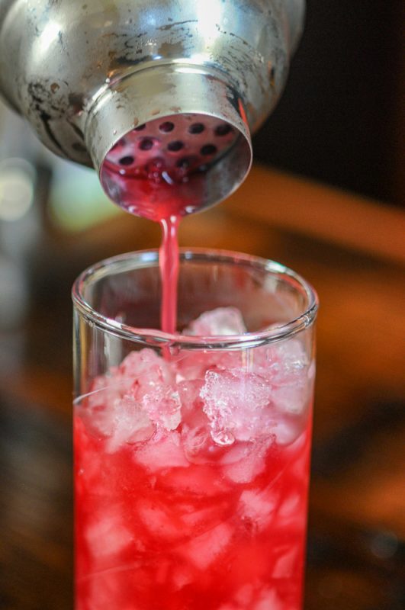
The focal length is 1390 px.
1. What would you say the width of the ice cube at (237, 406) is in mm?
22 mm
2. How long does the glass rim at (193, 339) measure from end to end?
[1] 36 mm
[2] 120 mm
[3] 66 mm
[3]
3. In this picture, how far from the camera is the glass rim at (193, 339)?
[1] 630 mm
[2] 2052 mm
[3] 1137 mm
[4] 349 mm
[4]
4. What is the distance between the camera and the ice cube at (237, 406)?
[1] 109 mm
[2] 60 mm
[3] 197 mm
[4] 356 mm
[4]
